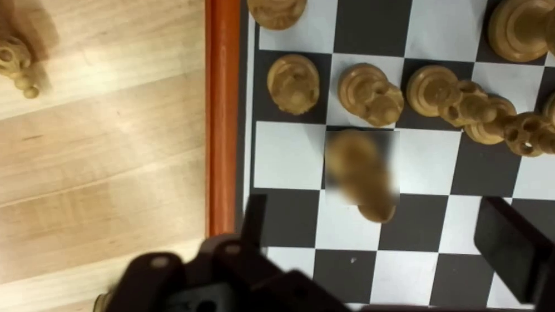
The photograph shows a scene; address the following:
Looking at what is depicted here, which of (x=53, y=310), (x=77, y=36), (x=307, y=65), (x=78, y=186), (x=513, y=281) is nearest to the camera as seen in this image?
(x=513, y=281)

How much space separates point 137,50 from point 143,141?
0.055 meters

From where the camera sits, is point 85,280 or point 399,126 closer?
point 399,126

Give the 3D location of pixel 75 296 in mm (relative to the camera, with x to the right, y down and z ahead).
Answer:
(-141, 99, 292)

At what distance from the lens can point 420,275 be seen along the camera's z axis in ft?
0.851

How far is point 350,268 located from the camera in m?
0.259

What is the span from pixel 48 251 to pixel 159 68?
0.148 m

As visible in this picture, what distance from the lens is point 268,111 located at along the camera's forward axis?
0.758 ft

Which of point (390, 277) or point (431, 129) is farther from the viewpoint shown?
point (390, 277)

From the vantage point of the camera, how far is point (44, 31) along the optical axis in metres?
0.242

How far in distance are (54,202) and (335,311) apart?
24.4 centimetres

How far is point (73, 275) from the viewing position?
0.287 m

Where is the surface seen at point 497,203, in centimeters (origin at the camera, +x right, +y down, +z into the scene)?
(8.1, 1.7, 14.5)

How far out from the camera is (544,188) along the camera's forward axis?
24.0cm

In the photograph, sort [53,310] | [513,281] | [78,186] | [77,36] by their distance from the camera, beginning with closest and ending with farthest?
[513,281], [77,36], [78,186], [53,310]

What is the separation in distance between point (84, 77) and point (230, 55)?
9.1cm

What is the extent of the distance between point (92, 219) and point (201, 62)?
5.02 inches

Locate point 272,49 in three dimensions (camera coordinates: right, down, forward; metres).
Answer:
(-0.002, -0.058, 0.222)

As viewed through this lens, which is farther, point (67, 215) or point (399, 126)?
point (67, 215)

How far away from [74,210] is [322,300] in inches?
9.21

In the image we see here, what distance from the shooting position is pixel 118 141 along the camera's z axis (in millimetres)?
259

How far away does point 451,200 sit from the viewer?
0.801 feet

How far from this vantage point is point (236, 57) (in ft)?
0.738
